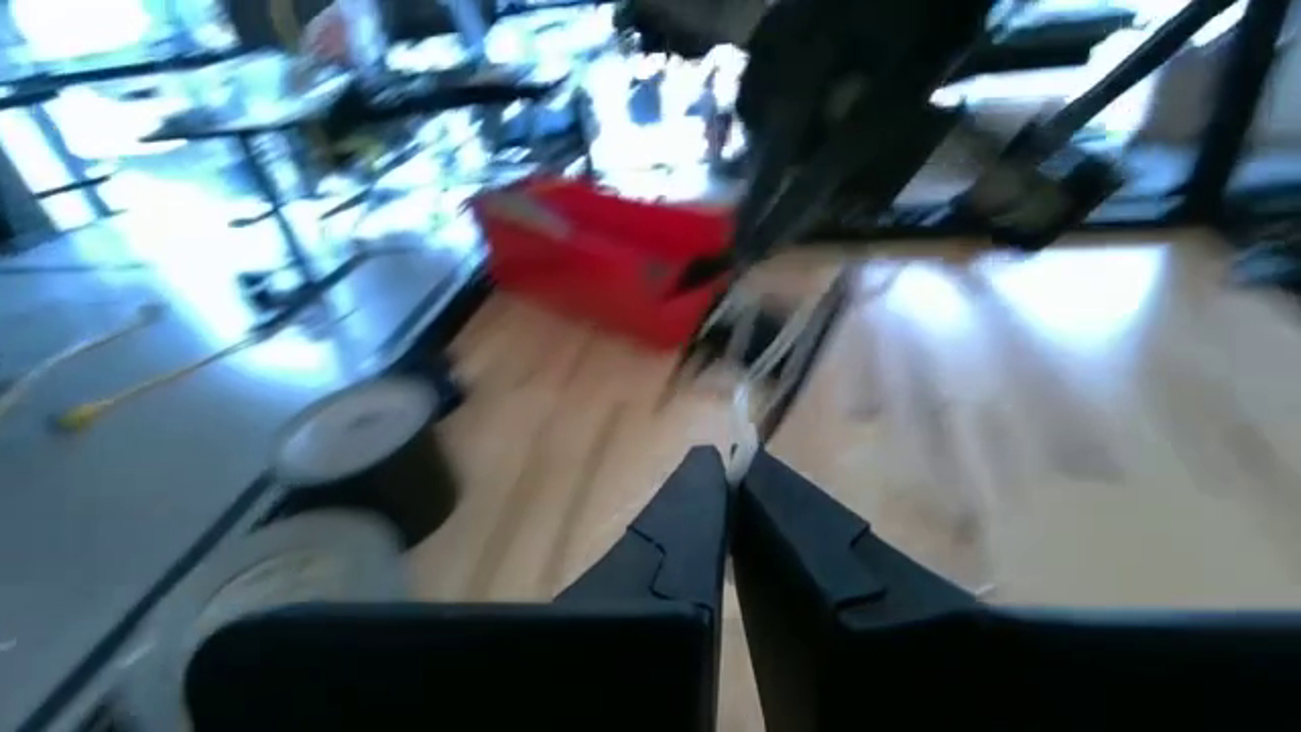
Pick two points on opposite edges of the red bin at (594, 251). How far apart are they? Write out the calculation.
Physical size ≈ 12.8 cm
Opposite edges: (582, 317), (608, 194)
Size in the image = √((608 − 582)² + (317 − 194)²) = 126 px
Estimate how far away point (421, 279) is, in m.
2.978
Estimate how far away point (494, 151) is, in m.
3.237
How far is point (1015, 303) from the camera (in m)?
0.581
